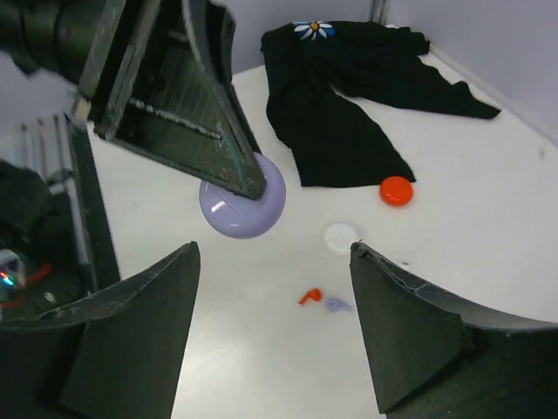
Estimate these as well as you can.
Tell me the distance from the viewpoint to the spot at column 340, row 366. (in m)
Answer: Estimated at 0.386 m.
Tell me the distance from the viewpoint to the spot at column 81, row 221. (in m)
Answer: Estimated at 0.518 m.
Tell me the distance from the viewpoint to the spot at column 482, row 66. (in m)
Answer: Estimated at 0.626 m.
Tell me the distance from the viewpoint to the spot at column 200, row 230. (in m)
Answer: Estimated at 0.499 m.
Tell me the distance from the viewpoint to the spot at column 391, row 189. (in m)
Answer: Estimated at 0.499 m.
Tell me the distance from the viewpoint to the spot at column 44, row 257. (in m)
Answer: Estimated at 0.454 m.
